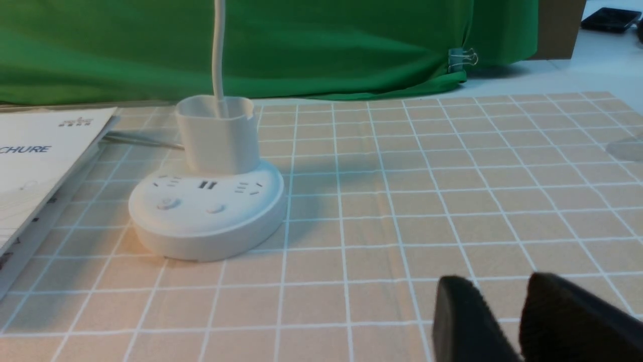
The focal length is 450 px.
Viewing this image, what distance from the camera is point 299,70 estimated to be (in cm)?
62.5

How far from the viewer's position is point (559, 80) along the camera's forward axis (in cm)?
66.3

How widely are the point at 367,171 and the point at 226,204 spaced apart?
0.161 metres

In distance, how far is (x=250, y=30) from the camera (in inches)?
23.46

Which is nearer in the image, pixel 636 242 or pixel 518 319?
pixel 518 319

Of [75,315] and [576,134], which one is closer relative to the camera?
[75,315]

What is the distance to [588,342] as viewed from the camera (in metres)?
0.096

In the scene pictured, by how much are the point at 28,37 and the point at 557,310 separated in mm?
694

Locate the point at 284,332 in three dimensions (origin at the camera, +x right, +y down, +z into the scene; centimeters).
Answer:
(-2.5, 9.9, 30.6)

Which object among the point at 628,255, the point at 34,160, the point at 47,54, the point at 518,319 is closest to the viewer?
the point at 518,319

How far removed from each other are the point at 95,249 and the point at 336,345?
0.222 m

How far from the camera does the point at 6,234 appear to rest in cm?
33.9

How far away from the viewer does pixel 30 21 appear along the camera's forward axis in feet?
1.922

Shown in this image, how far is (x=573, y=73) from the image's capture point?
2.245ft

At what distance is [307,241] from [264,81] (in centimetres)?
32.0

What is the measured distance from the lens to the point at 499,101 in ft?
1.990

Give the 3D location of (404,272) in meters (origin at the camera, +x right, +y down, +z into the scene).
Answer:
(0.064, 0.067, 0.350)

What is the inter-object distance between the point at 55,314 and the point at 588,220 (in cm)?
43.1

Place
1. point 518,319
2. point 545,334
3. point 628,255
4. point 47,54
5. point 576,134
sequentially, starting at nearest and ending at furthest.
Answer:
1. point 545,334
2. point 518,319
3. point 628,255
4. point 576,134
5. point 47,54

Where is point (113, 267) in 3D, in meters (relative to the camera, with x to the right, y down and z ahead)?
(-0.165, 0.065, 0.363)

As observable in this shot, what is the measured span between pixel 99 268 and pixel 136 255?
0.092ft

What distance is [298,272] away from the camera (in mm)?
352

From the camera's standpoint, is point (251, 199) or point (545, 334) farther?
point (251, 199)
